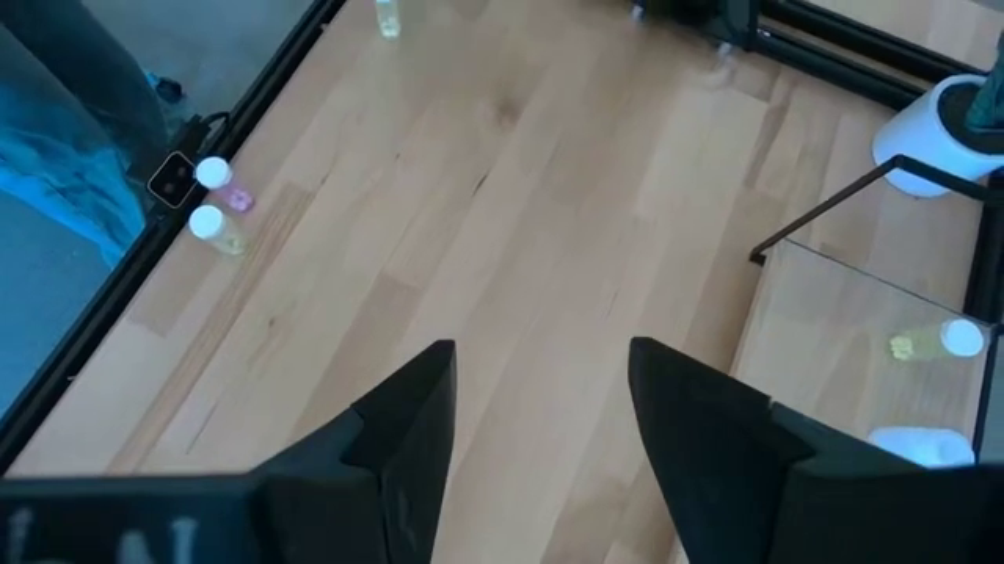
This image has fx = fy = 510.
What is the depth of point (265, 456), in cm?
42.3
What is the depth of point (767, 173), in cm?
52.5
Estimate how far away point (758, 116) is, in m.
0.545
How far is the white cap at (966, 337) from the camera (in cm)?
35.2
